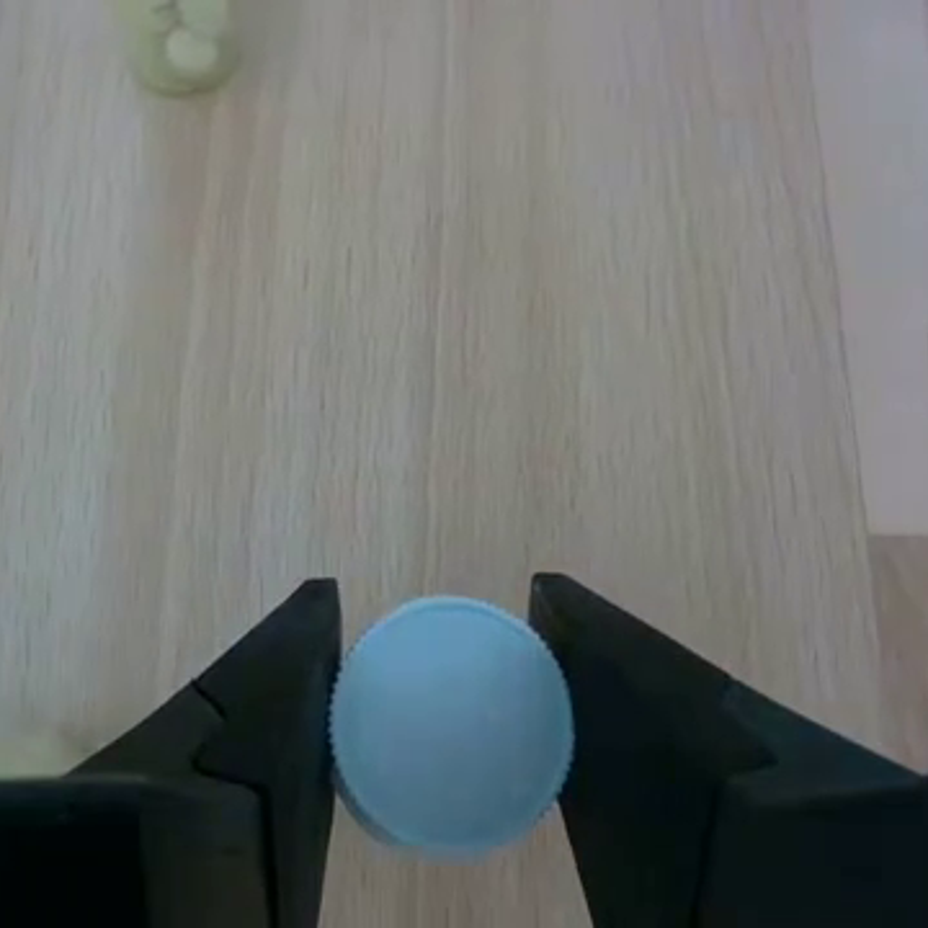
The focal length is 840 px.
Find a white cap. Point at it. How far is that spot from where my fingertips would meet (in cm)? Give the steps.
Where the fingertips would meet: at (431, 618), depth: about 11.0 cm
White cap: at (452, 717), depth: about 8.6 cm
Ahead = object depth - fingertip depth = 8.6 - 11.0 = -2.4 cm
Right of the fingertips: about 0.0 cm
Down from the fingertips: about 0.6 cm
Distance = sqrt(ahead^2 + right^2 + down^2) = sqrt((-2.4)^2 + 0.0^2 + 0.6^2) = 2.5 cm
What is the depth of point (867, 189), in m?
0.228
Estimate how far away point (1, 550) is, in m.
0.148
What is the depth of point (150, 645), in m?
0.146
